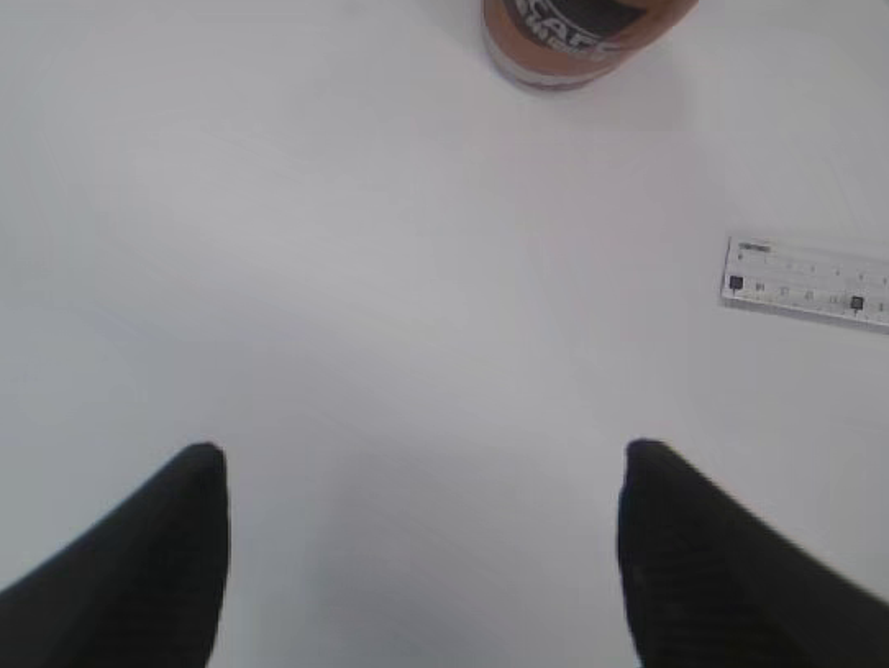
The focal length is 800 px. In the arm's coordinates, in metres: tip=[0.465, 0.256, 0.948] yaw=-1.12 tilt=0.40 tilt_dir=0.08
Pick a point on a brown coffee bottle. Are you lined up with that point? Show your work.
Brown coffee bottle: pixel (591, 5)
Spot straight below the gripper: (343, 374)
Error right in the image ~ 0.063 m
Error up in the image ~ 0.113 m
Image right, in the arm's axes = (cos(yaw), sin(yaw)) = (cos(-1.12), sin(-1.12)) = (0.436, -0.900)
Image up, in the arm's axes = (-sin(yaw), cos(yaw)) = (0.900, 0.436)
Move = error right * image right + error up * image up = 0.063 * (0.436, -0.900) + 0.113 * (0.900, 0.436) = (0.129, -0.007) m
New position = tip + move = (0.465, 0.256) + (0.129, -0.007) = (0.594, 0.249) m
Distance to move = sqrt(0.129**2 + (-0.007)**2) = 0.129 m
Lined up (within 0.02 m)? 0.129 >= 0.02, so no
